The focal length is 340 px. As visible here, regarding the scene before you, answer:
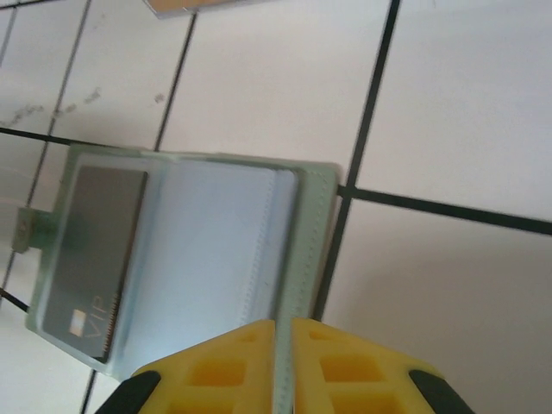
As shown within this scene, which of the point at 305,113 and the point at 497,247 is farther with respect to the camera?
the point at 305,113

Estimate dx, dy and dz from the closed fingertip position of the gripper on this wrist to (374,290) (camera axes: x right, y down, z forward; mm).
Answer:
(30, -9, 16)

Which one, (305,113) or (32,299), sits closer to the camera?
(305,113)

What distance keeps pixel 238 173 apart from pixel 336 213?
1.61 inches

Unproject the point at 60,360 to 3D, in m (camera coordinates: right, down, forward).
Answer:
(-0.111, 0.077, 0.174)

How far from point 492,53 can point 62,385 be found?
0.23 meters

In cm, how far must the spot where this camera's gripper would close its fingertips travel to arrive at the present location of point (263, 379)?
3.2

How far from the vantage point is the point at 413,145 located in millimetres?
111

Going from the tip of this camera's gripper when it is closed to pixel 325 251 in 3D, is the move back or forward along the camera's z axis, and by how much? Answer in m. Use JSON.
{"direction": "forward", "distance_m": 0.025}

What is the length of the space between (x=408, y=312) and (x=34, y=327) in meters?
0.19

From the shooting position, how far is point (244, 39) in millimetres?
152

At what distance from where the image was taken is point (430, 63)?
112 millimetres

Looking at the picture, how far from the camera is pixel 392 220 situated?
0.11m

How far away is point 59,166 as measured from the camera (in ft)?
0.67

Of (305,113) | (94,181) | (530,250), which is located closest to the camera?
(530,250)

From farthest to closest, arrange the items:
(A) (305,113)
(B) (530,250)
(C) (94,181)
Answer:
(C) (94,181) > (A) (305,113) > (B) (530,250)

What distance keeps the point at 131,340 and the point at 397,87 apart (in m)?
0.14

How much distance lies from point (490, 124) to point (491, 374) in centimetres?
7.1

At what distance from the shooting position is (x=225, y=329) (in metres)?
0.12

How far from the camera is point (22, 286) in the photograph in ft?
0.66

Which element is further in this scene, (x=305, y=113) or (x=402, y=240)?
(x=305, y=113)

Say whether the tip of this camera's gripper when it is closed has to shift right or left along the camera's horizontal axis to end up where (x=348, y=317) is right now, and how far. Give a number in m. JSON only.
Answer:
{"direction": "right", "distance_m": 0.022}

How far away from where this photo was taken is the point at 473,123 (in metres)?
0.10

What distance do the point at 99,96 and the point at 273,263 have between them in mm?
153

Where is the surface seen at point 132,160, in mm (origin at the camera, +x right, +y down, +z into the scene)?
(-69, -24, 162)

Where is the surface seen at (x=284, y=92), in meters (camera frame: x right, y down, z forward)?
(0.003, -0.048, 0.137)

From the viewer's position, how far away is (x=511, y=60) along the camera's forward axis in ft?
0.33
